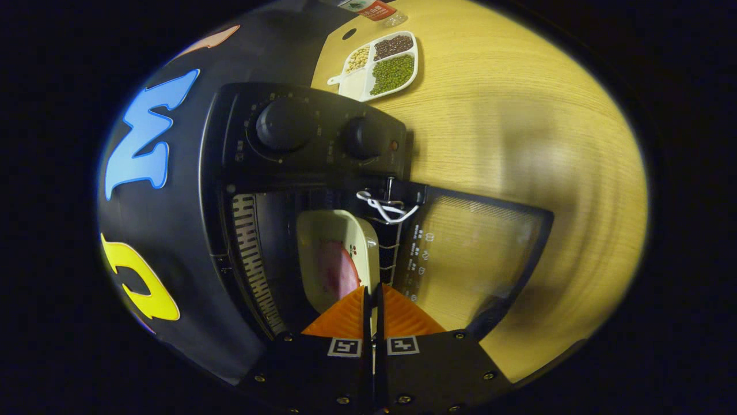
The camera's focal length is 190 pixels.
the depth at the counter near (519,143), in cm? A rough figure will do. Approx. 11 cm
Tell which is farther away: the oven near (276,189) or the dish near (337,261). The dish
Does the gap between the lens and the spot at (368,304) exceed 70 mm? Yes
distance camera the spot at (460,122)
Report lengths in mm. Approx. 143 mm
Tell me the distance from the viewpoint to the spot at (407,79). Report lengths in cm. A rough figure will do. Approx. 15 cm
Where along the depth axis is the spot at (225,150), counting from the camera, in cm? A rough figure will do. Approx. 7 cm
